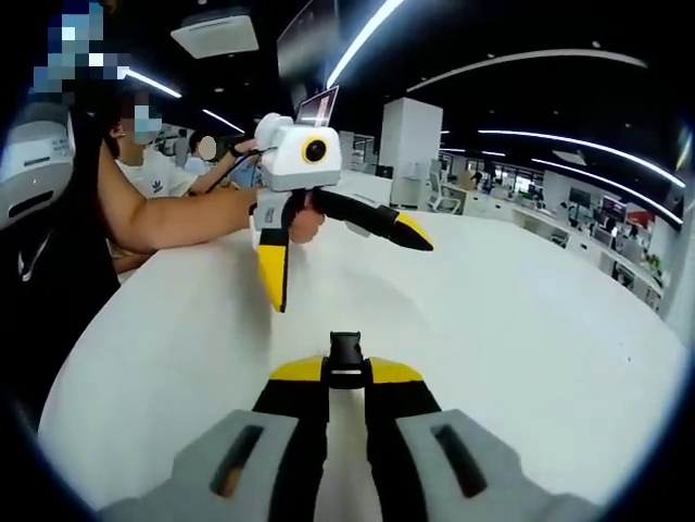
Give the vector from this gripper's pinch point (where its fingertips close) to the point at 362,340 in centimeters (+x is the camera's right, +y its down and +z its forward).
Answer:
(0.1, 0.9, 4.6)

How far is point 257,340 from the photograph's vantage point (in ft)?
0.53

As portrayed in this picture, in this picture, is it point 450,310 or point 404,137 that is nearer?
point 450,310

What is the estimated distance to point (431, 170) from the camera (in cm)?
348.3

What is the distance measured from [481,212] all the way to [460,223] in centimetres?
226.8

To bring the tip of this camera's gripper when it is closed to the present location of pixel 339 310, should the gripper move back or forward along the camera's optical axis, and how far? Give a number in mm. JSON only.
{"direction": "forward", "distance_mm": 81}

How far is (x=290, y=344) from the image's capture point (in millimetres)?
163

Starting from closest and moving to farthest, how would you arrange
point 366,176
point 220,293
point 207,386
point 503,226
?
point 207,386 → point 220,293 → point 503,226 → point 366,176

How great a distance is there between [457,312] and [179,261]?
0.36m

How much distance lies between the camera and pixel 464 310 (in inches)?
8.54

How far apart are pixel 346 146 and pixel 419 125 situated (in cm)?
184.2

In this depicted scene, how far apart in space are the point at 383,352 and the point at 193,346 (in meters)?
0.15

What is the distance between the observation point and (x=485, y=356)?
6.08 inches

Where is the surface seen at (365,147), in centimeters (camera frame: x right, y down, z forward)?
(47.1, -276.8, 515.7)

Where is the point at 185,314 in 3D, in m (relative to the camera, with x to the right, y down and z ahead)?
(-0.150, 0.051, 0.171)

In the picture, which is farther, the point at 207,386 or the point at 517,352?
the point at 517,352

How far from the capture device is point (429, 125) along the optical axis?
4.16 m

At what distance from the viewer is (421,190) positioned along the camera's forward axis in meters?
3.86

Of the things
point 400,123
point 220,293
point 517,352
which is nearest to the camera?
point 517,352

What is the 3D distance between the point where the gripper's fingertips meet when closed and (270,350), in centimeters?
7.3

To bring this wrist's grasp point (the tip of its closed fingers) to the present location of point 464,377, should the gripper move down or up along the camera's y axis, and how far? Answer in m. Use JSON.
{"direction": "down", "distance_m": 0.032}

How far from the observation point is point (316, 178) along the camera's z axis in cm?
23.4

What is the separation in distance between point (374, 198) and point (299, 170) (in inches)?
78.24

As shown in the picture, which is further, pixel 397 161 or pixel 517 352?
pixel 397 161

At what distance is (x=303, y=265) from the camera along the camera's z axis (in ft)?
0.94

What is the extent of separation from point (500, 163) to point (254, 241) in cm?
615.5

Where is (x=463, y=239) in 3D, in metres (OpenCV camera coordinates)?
(0.260, -0.044, 0.461)
